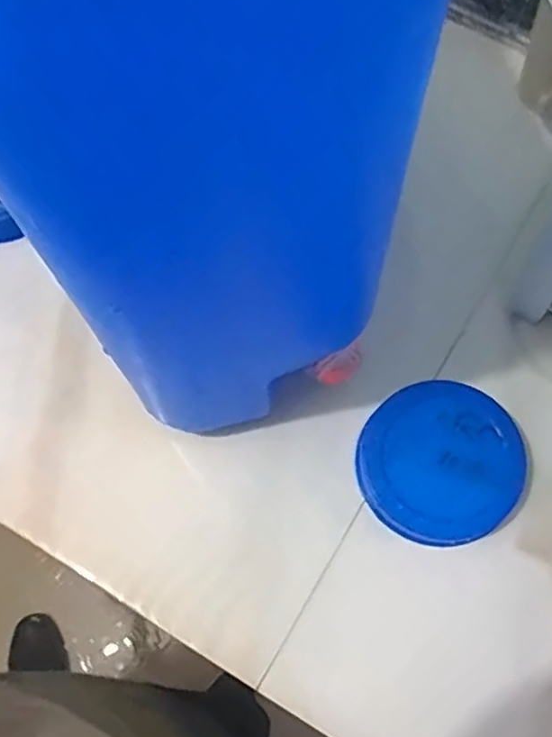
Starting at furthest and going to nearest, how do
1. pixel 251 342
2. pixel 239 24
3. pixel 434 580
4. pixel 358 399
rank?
pixel 358 399 > pixel 434 580 > pixel 251 342 > pixel 239 24

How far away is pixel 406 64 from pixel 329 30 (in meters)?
0.04

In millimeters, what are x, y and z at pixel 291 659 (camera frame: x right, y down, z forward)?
(11, 204, 445)

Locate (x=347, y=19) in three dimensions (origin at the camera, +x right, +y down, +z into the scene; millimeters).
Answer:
(22, -108, 214)

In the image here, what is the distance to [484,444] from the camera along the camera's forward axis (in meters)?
0.47

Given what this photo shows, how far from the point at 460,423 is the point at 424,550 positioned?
0.324 feet

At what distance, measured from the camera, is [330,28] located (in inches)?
8.51

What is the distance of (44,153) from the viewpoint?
0.26 metres

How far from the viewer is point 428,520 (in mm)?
456

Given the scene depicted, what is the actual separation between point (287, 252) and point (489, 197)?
0.34 m

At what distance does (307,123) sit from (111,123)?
7.1 cm

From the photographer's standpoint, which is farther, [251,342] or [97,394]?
[97,394]

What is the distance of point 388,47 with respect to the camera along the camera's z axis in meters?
0.23

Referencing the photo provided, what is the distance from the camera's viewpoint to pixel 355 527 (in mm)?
475

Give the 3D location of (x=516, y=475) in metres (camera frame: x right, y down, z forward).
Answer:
(0.175, 0.078, 0.465)

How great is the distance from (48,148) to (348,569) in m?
0.34

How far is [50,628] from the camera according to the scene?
4.227ft

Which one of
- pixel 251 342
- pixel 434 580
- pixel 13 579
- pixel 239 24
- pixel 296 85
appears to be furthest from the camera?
pixel 13 579

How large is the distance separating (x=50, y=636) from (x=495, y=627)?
3.576 feet

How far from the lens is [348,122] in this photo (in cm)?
26.0

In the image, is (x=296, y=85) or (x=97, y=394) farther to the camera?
(x=97, y=394)

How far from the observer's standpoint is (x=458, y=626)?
44.7cm

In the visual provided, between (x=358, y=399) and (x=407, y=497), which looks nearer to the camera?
(x=407, y=497)
